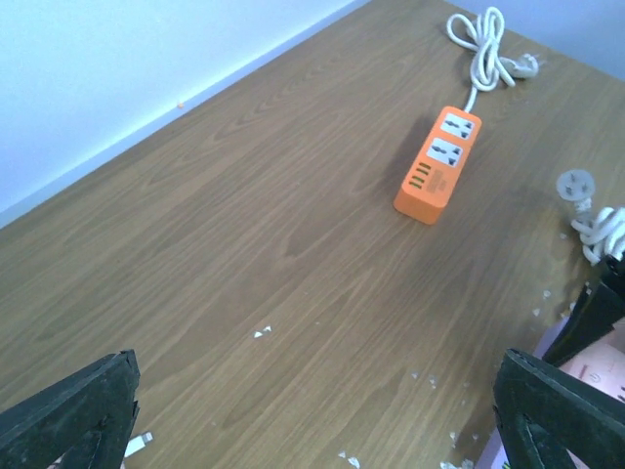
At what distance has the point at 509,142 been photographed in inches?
18.89

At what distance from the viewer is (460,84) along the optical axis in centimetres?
53.6

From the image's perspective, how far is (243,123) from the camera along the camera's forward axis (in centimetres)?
46.5

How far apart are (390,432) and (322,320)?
0.338 ft

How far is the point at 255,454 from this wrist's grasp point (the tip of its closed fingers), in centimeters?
22.9

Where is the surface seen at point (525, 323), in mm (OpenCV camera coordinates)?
(199, 79, 352)

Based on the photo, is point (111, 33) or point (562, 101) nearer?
point (111, 33)

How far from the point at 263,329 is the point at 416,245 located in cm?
17.4

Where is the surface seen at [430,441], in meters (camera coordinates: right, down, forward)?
(0.092, 0.157, 0.294)

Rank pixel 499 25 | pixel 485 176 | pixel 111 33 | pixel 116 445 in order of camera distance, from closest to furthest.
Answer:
pixel 116 445
pixel 111 33
pixel 485 176
pixel 499 25

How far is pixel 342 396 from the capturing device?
308 mm

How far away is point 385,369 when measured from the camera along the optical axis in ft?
1.053

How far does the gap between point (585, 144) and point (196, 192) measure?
19.20 inches

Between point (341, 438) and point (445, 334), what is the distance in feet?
0.419

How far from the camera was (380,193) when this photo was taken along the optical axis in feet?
1.382

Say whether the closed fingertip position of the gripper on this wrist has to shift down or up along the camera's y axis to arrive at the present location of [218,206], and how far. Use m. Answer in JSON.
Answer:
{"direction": "up", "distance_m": 0.067}

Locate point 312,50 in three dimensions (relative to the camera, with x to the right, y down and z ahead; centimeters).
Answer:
(0.3, -27.4, 55.6)

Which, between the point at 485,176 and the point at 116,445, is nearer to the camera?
the point at 116,445

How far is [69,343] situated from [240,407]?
153mm

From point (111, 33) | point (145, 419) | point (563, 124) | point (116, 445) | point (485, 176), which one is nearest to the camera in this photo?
point (116, 445)

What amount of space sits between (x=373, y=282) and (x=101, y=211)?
0.281 meters

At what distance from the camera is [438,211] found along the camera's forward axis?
38.3 cm

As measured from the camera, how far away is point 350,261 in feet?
1.226

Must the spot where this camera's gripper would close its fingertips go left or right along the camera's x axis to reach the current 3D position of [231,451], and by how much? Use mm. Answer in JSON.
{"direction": "left", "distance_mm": 59}

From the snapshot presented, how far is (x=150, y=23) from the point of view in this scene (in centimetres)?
38.3

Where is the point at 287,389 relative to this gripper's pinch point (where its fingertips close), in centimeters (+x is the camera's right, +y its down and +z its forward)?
(-2.0, 8.7, 21.2)
